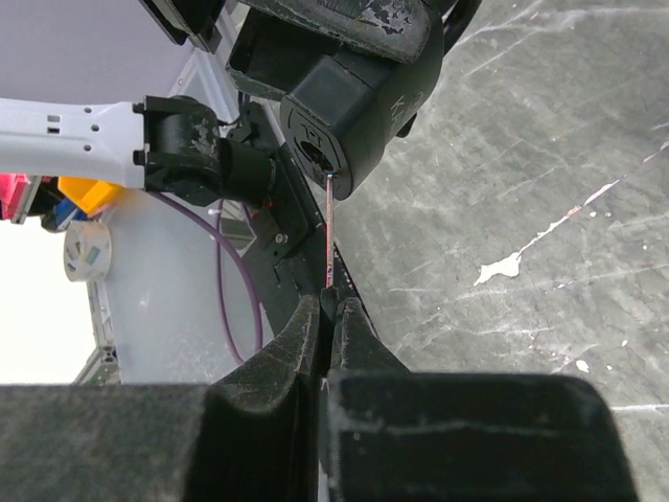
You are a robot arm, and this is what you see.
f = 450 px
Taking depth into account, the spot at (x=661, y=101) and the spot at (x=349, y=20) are 24.3 centimetres apart.
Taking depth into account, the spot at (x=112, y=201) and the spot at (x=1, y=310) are 160.7 centimetres apart.
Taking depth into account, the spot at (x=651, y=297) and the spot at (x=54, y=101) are 75.5 centimetres apart.
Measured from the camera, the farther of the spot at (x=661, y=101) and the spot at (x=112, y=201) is the spot at (x=112, y=201).
